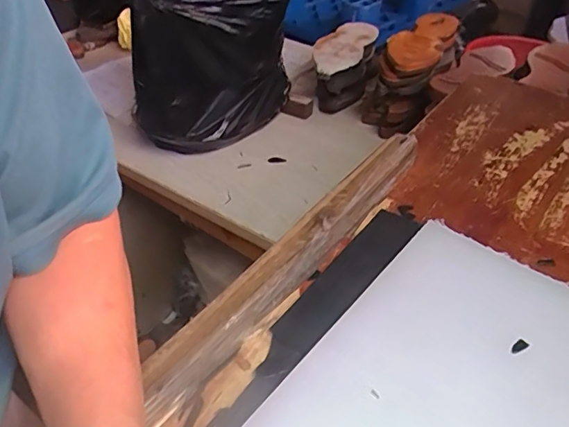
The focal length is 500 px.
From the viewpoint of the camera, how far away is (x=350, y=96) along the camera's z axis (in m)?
1.050

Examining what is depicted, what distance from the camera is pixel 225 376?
0.395 metres

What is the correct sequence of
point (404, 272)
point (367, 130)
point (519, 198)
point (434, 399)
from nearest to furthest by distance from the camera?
point (434, 399) → point (404, 272) → point (519, 198) → point (367, 130)

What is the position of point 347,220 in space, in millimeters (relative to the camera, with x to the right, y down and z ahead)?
(64, 7, 516)

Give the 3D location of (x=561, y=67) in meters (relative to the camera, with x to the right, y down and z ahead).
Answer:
(0.531, -0.280, 0.968)

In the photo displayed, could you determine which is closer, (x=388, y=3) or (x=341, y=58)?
(x=341, y=58)

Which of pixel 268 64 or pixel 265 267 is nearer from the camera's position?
pixel 265 267

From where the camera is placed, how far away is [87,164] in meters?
0.342

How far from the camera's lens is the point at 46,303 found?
31.4cm

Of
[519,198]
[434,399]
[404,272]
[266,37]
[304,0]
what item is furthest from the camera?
[304,0]

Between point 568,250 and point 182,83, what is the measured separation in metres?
0.601

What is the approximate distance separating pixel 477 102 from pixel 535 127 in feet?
0.323

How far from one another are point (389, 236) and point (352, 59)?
2.083 feet

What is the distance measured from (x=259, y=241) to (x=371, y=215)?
0.281 m

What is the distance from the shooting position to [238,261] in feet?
4.223

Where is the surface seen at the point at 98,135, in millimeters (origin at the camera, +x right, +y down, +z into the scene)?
(-129, -54, 348)

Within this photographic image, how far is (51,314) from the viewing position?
311mm

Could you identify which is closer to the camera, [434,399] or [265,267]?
[434,399]

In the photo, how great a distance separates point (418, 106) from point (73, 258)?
77.7 centimetres

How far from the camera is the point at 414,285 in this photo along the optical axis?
17.04 inches

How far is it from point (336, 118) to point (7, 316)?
0.859 m

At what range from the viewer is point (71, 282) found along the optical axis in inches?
12.55

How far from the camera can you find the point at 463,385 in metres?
0.368
